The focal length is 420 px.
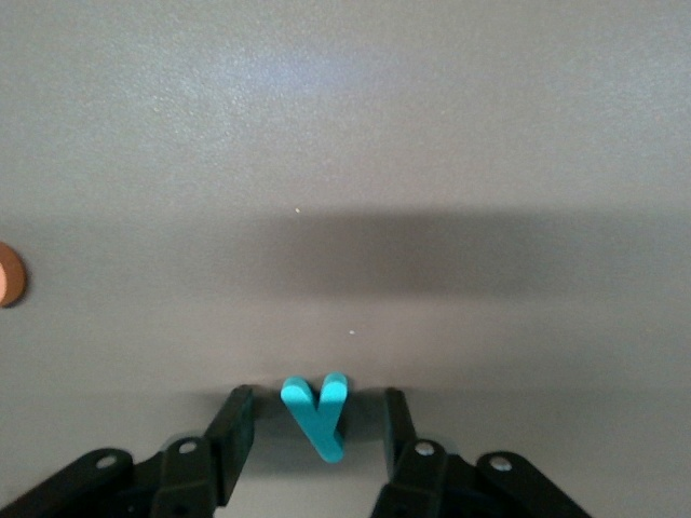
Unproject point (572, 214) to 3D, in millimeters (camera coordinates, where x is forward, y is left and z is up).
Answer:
(142, -77, 16)

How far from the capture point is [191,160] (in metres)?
0.139

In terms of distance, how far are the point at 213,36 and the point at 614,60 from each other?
128 mm

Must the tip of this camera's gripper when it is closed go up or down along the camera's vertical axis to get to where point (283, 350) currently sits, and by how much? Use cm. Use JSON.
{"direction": "up", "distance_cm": 2.7}

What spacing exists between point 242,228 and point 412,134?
0.066 meters

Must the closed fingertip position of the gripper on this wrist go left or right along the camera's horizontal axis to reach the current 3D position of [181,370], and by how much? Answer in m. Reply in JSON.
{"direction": "left", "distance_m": 0.051}

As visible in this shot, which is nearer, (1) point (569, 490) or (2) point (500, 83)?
(2) point (500, 83)

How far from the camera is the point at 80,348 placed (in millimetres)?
153

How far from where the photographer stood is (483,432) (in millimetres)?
159

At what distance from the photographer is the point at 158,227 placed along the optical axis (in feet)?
0.473

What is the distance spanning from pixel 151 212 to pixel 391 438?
10.9cm

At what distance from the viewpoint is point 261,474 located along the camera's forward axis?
164 millimetres

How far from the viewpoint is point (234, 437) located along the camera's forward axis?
135 millimetres

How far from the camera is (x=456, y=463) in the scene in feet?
0.381

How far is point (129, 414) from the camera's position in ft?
0.521

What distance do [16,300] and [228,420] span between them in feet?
0.298

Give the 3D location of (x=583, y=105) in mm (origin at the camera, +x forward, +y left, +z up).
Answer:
(135, -76, 51)

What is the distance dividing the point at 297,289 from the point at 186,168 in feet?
0.183

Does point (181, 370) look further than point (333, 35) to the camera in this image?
Yes

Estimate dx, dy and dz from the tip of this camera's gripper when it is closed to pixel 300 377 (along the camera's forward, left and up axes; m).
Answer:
(-0.009, 0.007, 0.017)

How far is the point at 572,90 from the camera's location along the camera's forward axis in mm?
134

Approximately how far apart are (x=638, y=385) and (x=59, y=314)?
0.215m

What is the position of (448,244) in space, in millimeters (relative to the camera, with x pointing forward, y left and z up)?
(144, -35, 6)

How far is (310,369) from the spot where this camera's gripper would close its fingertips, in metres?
0.022

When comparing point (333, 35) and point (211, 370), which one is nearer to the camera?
point (333, 35)
